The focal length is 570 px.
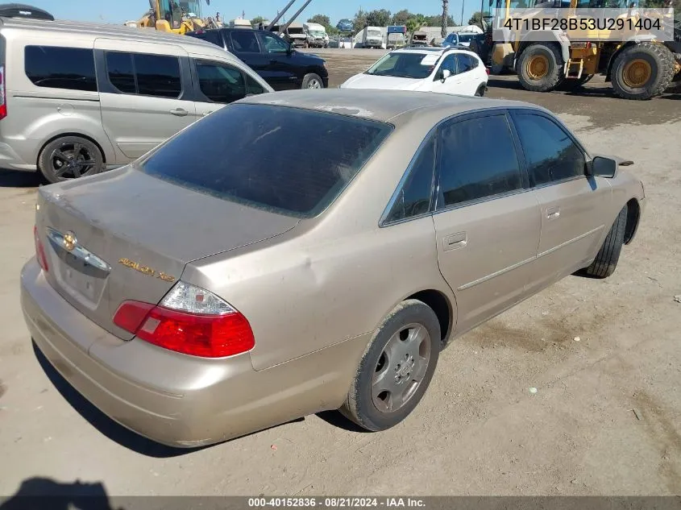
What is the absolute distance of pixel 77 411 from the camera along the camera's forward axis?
282 centimetres

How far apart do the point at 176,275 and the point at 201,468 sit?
3.38 feet

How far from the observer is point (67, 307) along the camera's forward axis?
246 centimetres

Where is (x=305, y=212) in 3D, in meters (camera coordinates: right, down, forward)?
(-0.15, -0.18, 2.40)

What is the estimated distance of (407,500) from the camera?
7.97ft

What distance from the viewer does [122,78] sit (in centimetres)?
655

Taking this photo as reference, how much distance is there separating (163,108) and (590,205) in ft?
16.3

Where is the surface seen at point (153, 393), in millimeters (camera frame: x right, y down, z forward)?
(-670, 497, 2033)

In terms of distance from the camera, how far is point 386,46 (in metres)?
51.7

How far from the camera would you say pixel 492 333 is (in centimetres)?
385

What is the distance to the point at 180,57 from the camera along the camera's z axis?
6.88 meters

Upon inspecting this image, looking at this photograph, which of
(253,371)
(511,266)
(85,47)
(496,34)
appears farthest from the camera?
(496,34)

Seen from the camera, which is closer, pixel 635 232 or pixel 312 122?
pixel 312 122

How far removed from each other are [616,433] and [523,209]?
4.22 ft

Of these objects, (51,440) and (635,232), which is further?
(635,232)

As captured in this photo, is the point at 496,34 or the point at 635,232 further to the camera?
the point at 496,34

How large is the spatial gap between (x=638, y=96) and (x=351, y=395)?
15.5 meters

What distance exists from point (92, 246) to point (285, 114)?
4.18 ft

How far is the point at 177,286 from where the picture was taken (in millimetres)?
2012

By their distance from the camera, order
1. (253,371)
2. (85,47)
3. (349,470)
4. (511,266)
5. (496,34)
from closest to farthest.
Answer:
(253,371) < (349,470) < (511,266) < (85,47) < (496,34)

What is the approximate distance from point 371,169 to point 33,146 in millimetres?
4969

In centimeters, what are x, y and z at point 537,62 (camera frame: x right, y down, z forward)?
(574, -560, 1648)

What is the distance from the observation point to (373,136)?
2.74 metres
